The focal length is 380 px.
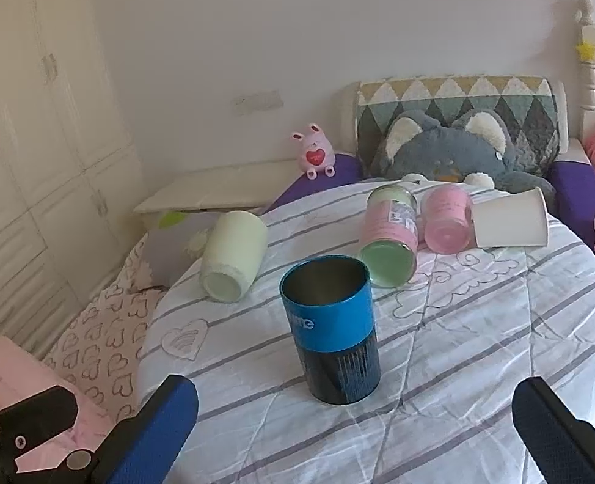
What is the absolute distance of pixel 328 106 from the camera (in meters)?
1.47

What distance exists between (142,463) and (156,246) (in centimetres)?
146.6

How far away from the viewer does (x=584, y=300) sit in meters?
0.30

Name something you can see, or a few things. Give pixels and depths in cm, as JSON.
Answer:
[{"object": "pink cup", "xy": [445, 217], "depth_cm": 41.3}, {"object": "pale green cup", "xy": [232, 255], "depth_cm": 45.0}, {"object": "pink-and-green cup", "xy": [391, 236], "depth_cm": 38.7}, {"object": "striped cloth", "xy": [482, 374], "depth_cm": 27.2}, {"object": "blue cup", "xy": [333, 328], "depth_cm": 25.3}, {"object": "white paper cup", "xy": [513, 219], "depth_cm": 38.1}]

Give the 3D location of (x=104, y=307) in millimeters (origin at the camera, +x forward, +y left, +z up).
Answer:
(1419, 816, -251)

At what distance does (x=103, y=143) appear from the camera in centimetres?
190.4

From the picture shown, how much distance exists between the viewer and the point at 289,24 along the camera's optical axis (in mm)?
1346

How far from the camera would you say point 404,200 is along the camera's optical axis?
454 mm

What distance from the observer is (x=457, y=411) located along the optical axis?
0.820ft

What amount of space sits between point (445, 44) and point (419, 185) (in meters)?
0.85

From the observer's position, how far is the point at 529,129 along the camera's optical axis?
37.55 inches

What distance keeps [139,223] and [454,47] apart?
1.92 metres

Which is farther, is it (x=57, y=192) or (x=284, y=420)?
(x=57, y=192)

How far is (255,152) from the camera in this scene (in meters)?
1.76

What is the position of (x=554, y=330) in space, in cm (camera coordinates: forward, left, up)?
(28.2, -23.6, -8.0)

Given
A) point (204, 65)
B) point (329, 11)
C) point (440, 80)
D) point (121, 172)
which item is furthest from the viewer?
point (121, 172)

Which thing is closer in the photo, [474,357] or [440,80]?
[474,357]

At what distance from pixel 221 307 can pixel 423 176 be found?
0.77 meters
